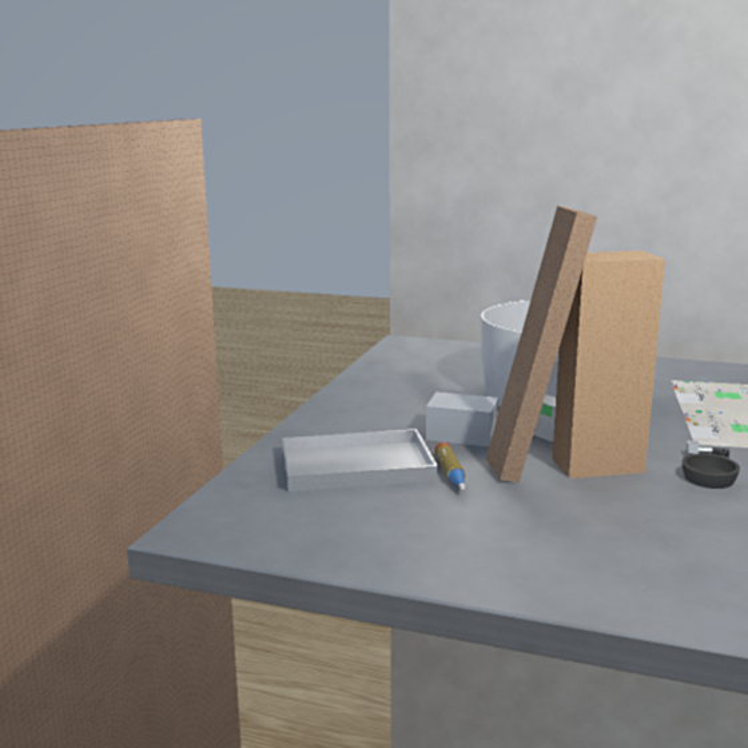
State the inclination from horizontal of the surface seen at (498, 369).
85°
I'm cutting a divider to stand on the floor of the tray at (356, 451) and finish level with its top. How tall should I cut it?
14 mm
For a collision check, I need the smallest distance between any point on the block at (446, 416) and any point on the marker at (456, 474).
37 mm
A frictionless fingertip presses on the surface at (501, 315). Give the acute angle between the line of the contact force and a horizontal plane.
1°
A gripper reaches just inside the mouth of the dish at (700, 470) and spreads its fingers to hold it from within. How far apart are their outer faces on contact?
43 mm
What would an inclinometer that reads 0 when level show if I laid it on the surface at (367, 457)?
0°
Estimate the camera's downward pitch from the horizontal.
18°
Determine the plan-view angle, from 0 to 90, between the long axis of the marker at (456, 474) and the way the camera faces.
7°
